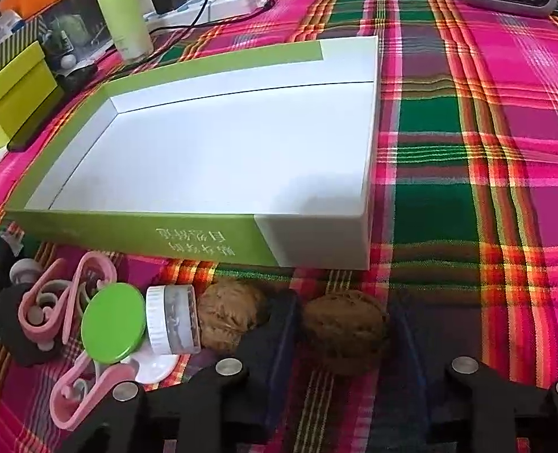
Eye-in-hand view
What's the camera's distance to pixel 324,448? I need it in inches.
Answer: Approximately 3.9 in.
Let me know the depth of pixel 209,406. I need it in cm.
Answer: Depth: 6.8 cm.
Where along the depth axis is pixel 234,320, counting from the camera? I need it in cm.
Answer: I'd say 11.7 cm.
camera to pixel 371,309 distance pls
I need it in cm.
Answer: Approximately 10.4 cm.
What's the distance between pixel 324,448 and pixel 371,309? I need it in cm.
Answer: About 5.1 cm apart.
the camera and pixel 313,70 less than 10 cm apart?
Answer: no
